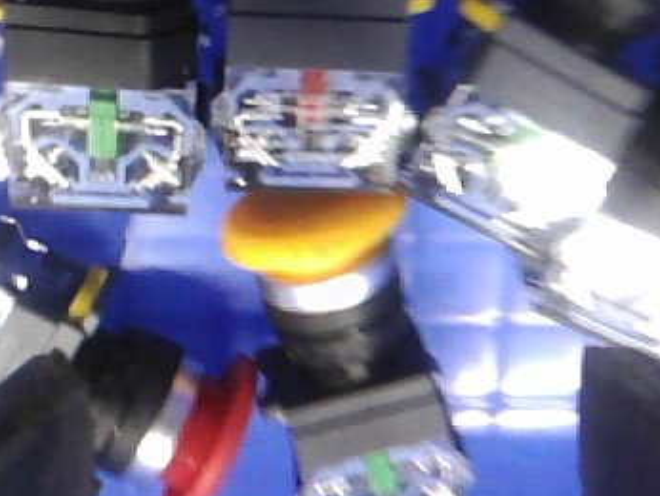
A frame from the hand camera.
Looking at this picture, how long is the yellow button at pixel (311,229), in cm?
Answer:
3.2 cm.
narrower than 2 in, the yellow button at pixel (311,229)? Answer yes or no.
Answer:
Yes.
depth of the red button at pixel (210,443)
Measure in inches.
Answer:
7.2 in.
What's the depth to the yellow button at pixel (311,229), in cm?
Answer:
16.8 cm.
